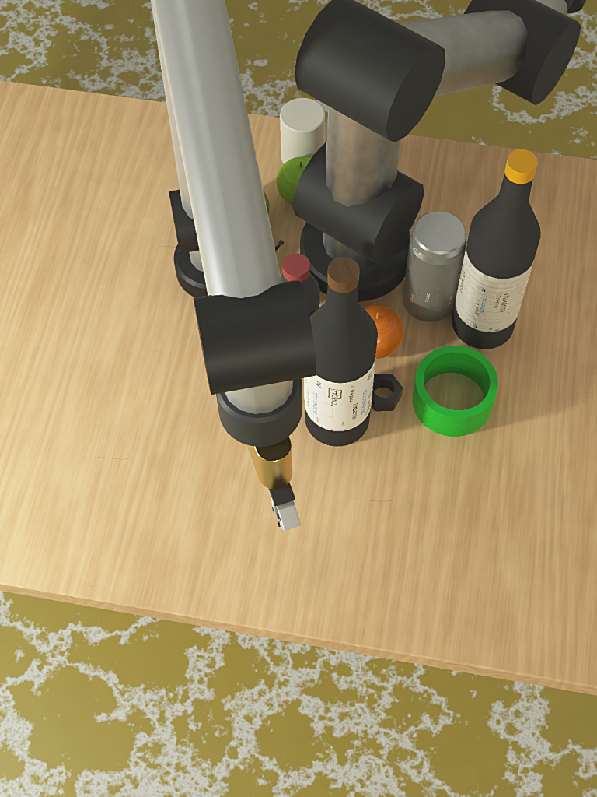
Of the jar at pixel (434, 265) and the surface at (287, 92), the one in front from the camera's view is the jar at pixel (434, 265).
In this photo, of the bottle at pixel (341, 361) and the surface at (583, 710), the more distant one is the surface at (583, 710).
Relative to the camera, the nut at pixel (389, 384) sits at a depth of 1.37 metres.
